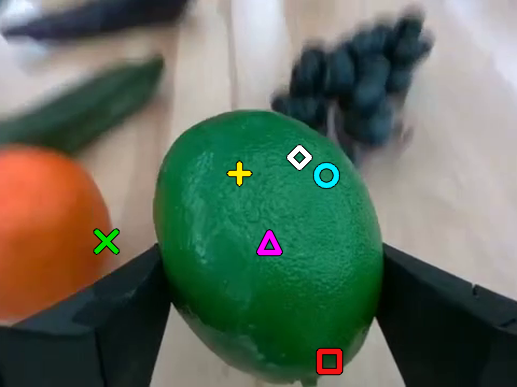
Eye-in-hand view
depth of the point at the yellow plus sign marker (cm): 9
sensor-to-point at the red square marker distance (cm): 9
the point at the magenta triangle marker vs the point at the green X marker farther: point at the green X marker
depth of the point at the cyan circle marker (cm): 9
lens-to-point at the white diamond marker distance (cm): 9
